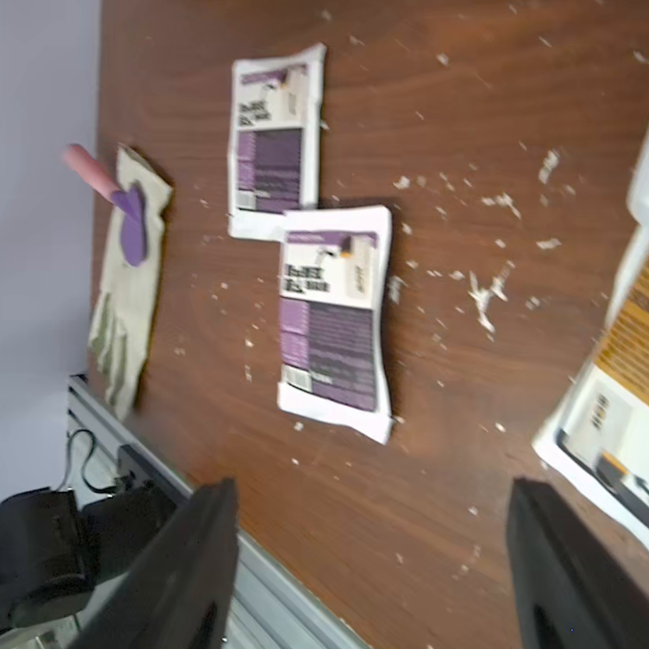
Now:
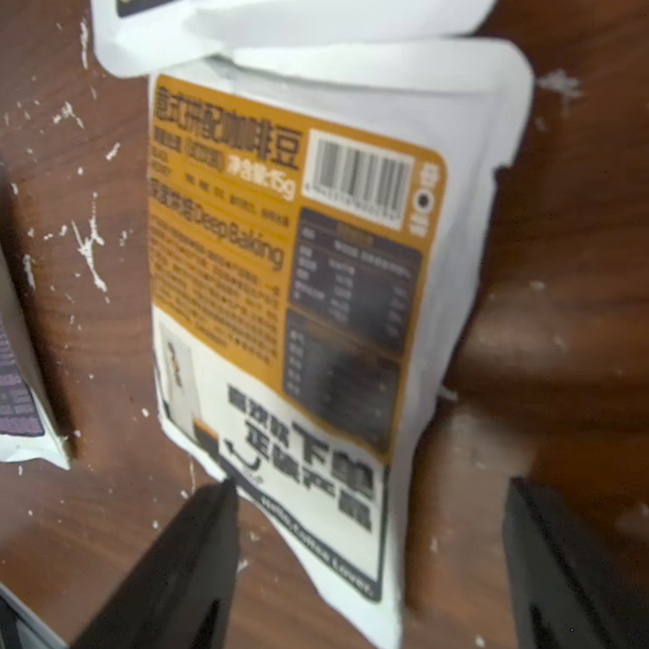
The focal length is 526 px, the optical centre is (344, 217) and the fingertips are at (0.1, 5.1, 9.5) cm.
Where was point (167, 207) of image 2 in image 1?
out of view
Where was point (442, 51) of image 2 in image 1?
out of view
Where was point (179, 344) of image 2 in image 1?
[618, 401]
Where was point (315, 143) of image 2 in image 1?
out of view
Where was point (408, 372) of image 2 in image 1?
out of view
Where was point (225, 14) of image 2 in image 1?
out of view
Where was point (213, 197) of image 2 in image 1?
out of view
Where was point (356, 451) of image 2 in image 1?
out of view
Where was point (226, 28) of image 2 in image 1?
out of view
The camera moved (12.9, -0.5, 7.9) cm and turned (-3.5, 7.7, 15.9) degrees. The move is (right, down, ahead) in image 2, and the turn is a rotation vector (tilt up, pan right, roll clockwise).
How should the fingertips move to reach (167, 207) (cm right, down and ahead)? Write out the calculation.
In image 1: out of view, so can't triangulate
Depth by eye ≈ 13.2 cm
Right of the camera = (x - centre x) * depth / focal length = (167 - 344) * 13.2 / 526 = -4.4 cm
Down from the camera = (y - centre y) * depth / focal length = (207 - 217) * 13.2 / 526 = -0.3 cm
From the fingertips = (right, down, depth) - fingertips = (-4.4, -0.3, 13.2) - (0.1, 5.1, 9.5) = (-4.5, -5.4, 3.7) cm
Between the fingers? no
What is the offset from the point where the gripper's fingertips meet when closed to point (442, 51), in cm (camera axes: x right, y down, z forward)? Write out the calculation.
In image 1: out of view, so can't triangulate
Depth by eye ≈ 8.6 cm
Right of the camera ≈ 1.6 cm
Down from the camera ≈ -2.5 cm
From the fingertips = (right, down, depth) - fingertips = (1.6, -2.5, 8.6) - (0.1, 5.1, 9.5) = (1.5, -7.6, -0.9) cm
Between the fingers? no
